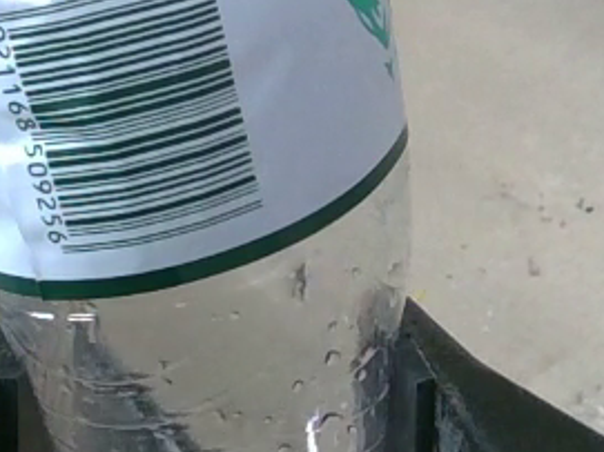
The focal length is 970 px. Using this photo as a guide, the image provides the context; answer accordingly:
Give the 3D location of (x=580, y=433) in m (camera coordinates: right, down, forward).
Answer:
(0.025, 0.019, 0.090)

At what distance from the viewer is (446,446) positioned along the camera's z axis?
0.089m

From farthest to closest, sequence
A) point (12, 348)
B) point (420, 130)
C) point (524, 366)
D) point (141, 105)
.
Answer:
point (420, 130) > point (524, 366) > point (12, 348) > point (141, 105)

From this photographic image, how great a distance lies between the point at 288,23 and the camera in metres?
0.091

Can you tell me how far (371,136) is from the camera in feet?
0.336

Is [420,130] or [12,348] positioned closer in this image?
[12,348]

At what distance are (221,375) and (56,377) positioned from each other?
0.062 ft

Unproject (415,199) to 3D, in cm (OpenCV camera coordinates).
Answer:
(4.7, -1.2, 41.4)

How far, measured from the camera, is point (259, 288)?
102 millimetres

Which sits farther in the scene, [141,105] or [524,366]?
[524,366]

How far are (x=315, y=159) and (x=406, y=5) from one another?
346 mm

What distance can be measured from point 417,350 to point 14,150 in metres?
0.051

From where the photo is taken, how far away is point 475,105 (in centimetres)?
40.4

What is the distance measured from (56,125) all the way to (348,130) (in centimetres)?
3.0

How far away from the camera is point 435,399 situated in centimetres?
9.7

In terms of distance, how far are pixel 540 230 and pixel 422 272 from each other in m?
0.053

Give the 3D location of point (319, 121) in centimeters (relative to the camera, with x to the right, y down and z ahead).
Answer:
(0.2, -1.1, 9.7)

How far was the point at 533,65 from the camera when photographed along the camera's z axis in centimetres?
39.3

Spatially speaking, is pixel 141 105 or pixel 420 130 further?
pixel 420 130

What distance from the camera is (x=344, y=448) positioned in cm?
12.1

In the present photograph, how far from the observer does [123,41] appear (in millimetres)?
86

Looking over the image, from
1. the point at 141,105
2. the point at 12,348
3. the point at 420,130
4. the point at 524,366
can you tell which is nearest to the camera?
the point at 141,105
